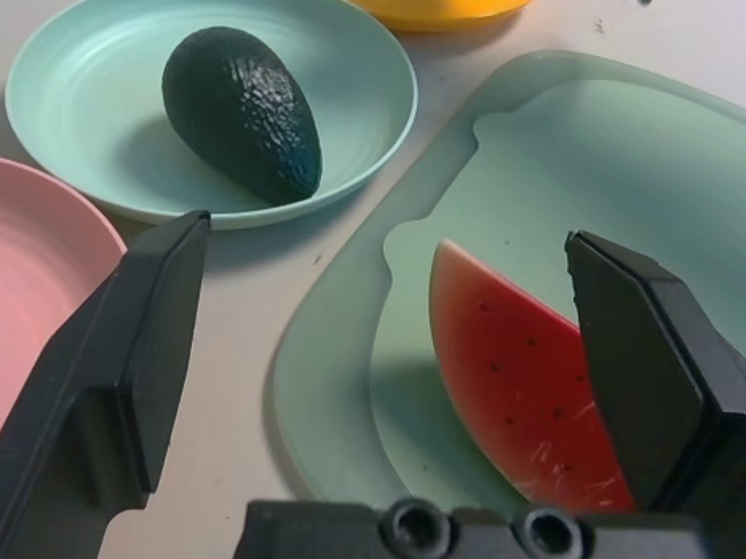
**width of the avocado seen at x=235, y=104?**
~5.0 cm

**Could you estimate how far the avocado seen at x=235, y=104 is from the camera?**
~25.1 cm

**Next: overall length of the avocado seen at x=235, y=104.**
~8.3 cm

